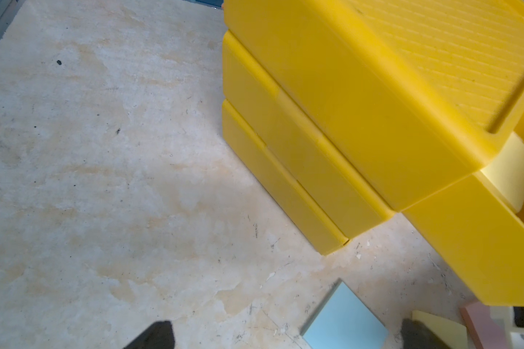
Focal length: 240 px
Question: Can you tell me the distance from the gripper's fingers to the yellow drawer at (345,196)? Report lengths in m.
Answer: Looks like 0.133 m.

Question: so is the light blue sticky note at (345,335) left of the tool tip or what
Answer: No

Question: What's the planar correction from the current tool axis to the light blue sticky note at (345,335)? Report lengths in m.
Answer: It's 0.061 m to the right and 0.167 m down in the gripper's frame.

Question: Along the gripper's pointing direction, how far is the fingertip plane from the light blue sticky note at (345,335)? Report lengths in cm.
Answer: It's 11.6 cm.

